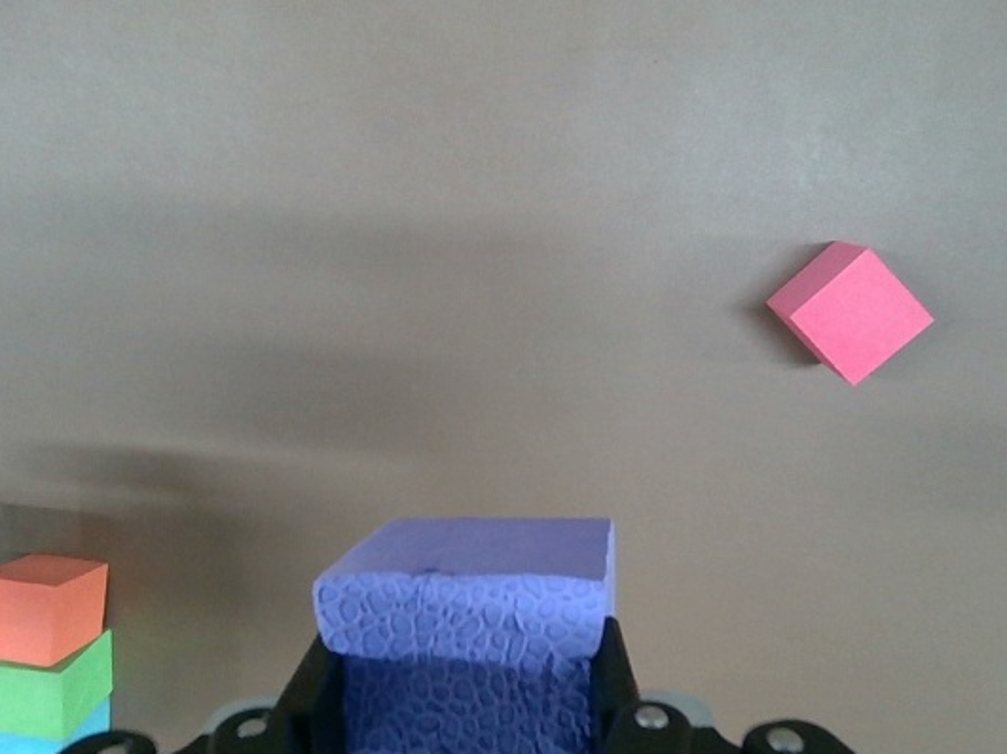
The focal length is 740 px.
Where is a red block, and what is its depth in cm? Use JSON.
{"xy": [42, 610], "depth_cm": 51.8}
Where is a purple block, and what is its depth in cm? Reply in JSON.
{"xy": [469, 588], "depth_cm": 13.6}
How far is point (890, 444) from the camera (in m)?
0.504
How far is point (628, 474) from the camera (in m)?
0.525
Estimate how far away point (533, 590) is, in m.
0.135
